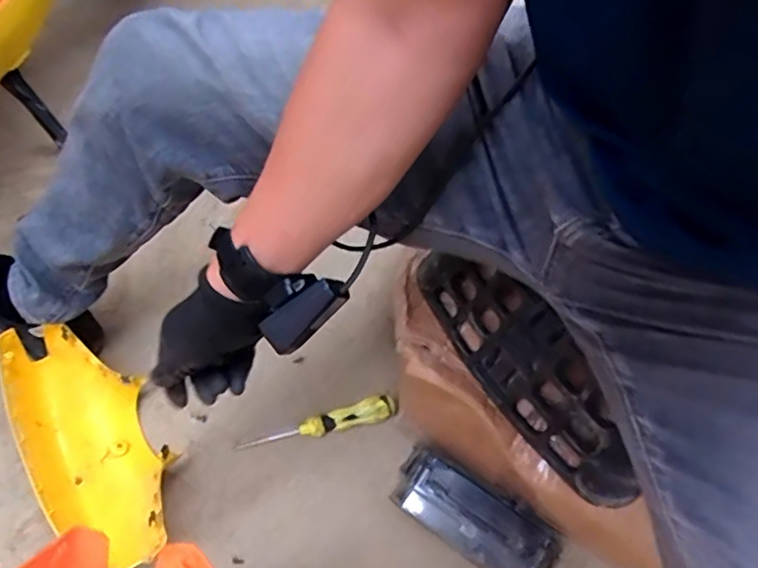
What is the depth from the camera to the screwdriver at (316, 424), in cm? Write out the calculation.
Opposite edges: (236, 450), (393, 398)
Physical size across the line of sight ≈ 20.9 cm
Size in the image = sqrt((393 - 236)^2 + (450 - 398)^2) = 165 px
Focal length ≈ 600 px
Distance from the camera = focal length * physical size / size in the image = 600 * 20.9 / 165 = 76.0 cm
